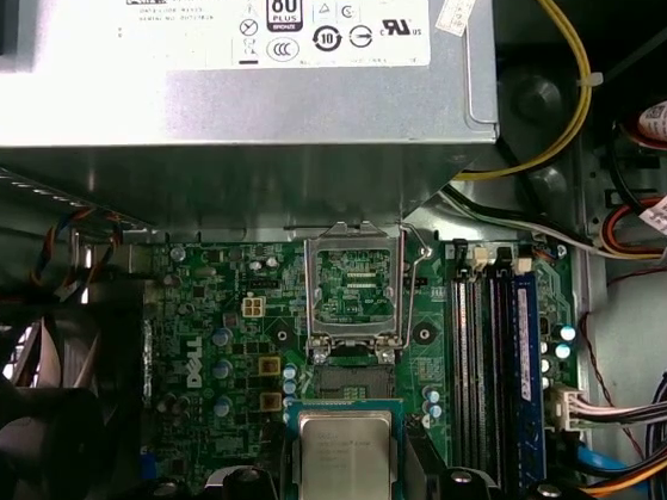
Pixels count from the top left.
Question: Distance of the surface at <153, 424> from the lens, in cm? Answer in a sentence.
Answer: The surface at <153, 424> sits 23.8 cm from the camera.

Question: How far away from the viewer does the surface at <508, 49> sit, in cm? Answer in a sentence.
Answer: The surface at <508, 49> sits 26.7 cm from the camera.

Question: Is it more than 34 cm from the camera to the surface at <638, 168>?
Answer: no

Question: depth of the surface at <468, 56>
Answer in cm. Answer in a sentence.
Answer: The z-distance from the camera to the surface at <468, 56> is 11.6 cm.

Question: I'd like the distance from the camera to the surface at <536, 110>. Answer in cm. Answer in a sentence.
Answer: The surface at <536, 110> has a depth from the camera of 27.7 cm.

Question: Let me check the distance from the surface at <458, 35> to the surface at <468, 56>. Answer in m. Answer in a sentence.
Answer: A straight line from the surface at <458, 35> to the surface at <468, 56> would be 0.006 m long.

